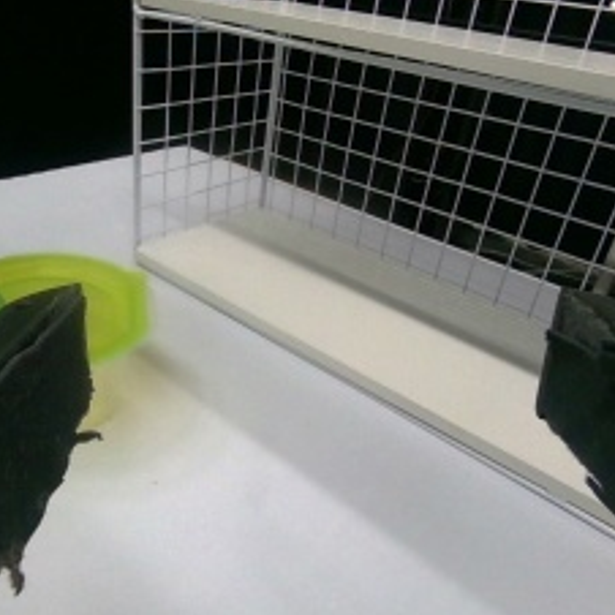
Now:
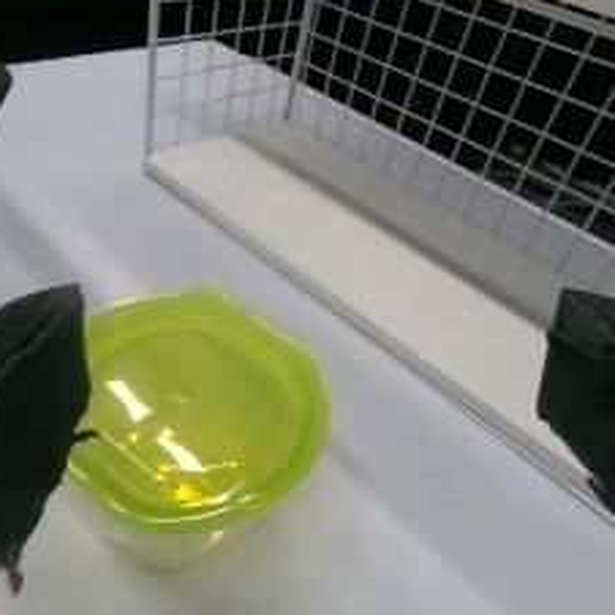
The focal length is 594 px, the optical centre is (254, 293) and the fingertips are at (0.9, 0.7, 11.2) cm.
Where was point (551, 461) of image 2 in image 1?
[550, 485]
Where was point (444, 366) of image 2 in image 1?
[437, 407]
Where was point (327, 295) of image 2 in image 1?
[317, 354]
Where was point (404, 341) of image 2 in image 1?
[394, 388]
